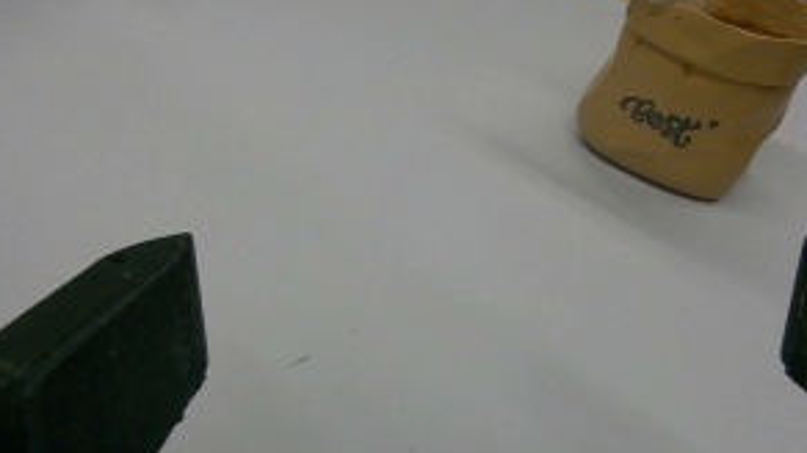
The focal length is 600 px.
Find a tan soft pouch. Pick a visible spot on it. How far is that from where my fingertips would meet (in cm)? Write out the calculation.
Where the fingertips would meet: pixel (488, 252), depth ≈ 11.2 cm
Tan soft pouch: pixel (684, 103), depth ≈ 23.7 cm
Forward = object depth - fingertip depth = 23.7 - 11.2 = 12.5 cm
Right of the fingertips ≈ 8.7 cm
Down from the fingertips ≈ -5.2 cm
Total distance = sqrt(forward^2 + right^2 + down^2) = sqrt(12.5^2 + 8.7^2 + (-5.2)^2) = 16.1 cm
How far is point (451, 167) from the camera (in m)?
0.26
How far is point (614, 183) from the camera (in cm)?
26.5
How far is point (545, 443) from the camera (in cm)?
16.3
